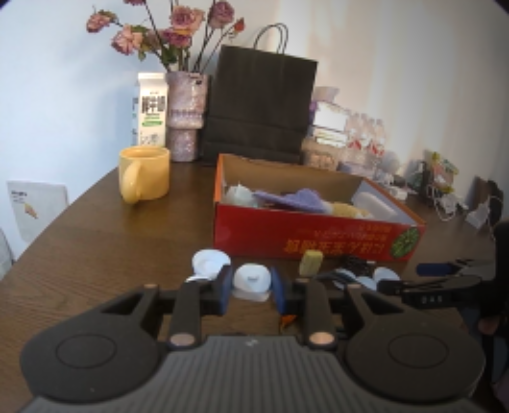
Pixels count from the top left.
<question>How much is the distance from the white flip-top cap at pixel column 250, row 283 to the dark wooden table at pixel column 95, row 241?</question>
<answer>roughly 25.1 cm</answer>
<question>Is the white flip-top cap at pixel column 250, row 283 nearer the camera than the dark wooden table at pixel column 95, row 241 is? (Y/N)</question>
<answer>Y.</answer>
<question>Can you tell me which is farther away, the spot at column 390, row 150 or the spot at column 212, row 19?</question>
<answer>The spot at column 390, row 150, it's more distant.</answer>
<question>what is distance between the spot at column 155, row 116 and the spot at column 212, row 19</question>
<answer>Roughly 26.9 cm in a straight line.</answer>
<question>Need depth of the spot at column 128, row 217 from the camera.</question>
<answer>Close to 32.9 cm.</answer>
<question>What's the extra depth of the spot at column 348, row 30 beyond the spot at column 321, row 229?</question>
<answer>Approximately 27.5 cm.</answer>
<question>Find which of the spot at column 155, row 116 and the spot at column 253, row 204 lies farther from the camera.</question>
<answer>The spot at column 155, row 116 is farther.</answer>
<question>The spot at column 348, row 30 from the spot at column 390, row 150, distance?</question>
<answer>Roughly 45.8 cm in a straight line.</answer>
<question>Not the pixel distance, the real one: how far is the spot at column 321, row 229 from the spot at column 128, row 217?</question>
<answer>My estimate is 27.8 cm.</answer>
